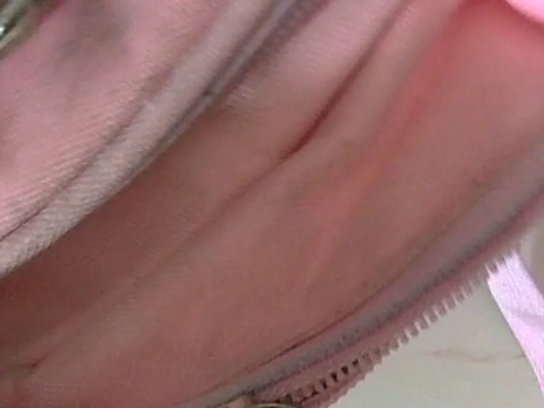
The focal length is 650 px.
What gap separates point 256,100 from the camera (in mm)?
123

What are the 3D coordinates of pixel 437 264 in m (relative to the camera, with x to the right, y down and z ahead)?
(0.031, 0.011, 0.121)

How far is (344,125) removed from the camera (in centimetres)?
12.5

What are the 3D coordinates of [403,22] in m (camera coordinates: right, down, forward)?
(0.024, -0.033, 0.124)

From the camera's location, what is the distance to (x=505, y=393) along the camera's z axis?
0.159 meters

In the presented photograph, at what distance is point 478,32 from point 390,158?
0.030 meters

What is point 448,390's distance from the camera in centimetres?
15.9

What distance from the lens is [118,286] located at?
0.125m

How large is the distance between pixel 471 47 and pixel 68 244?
8.7 cm

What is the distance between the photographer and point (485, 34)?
13.0cm

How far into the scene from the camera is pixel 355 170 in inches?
4.94

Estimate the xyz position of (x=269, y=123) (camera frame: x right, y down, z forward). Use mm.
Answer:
(0, -15, 123)

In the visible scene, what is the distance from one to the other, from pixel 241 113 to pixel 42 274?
0.049 meters

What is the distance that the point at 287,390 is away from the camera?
112 mm

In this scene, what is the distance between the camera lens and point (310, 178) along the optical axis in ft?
0.408
